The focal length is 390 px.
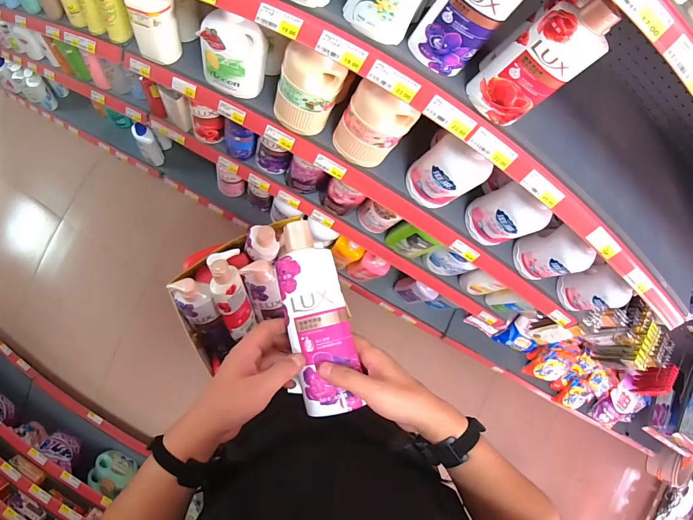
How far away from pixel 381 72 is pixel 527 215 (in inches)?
13.40

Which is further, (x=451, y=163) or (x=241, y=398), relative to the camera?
(x=451, y=163)

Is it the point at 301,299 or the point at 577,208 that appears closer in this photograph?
the point at 301,299

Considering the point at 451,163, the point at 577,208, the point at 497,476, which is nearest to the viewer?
the point at 497,476

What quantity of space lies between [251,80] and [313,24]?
244 millimetres

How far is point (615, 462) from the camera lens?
168.4 cm

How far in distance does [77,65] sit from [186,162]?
0.529m

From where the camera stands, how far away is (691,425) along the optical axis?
3.574ft

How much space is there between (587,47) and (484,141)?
0.189 meters

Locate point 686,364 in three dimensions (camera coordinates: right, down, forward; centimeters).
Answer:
(136.6, 39.2, 104.9)

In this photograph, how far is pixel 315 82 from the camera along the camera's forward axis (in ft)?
1.754

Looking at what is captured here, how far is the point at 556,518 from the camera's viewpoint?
1.070 feet

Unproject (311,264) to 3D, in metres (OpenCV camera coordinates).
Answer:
(-0.038, 0.005, 0.411)

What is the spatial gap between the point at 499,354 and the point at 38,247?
2.018 m

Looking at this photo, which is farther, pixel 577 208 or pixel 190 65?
pixel 190 65

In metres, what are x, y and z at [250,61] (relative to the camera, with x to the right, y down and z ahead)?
(-0.157, -0.325, 0.554)

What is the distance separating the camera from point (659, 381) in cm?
110.8

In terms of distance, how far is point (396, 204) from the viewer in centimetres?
74.4

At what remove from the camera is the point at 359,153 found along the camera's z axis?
2.227ft

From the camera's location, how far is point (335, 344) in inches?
15.56

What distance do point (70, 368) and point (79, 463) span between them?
48.5cm

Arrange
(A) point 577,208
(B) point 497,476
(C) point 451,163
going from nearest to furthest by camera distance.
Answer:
(B) point 497,476 → (A) point 577,208 → (C) point 451,163

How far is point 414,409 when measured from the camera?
36.4 cm
